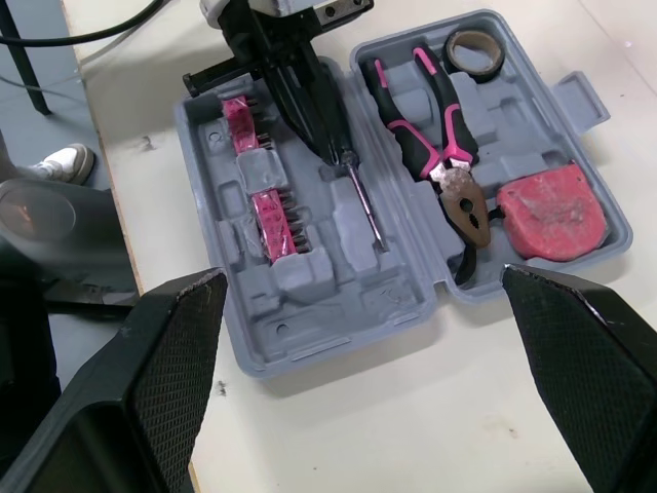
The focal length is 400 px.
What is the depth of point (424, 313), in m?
0.23
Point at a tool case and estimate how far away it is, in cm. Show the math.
Pixel: (300, 310)
Edge pixels: (206, 240), (579, 136)
Size in the image = sqrt((579 - 206)**2 + (240 - 136)**2) = 387 px
Real size ~ 25.1 cm
Distance = focal length * real size / size in the image = 400 * 25.1 / 387 = 25.9 cm
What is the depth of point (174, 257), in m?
0.27
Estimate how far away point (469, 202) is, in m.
0.25
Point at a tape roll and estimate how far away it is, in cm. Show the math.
Pixel: (477, 43)
Edge pixels: (444, 43), (502, 65)
Size in the image = sqrt((502 - 444)**2 + (65 - 43)**2) = 62 px
Real size ~ 4.5 cm
Distance = focal length * real size / size in the image = 400 * 4.5 / 62 = 29.0 cm
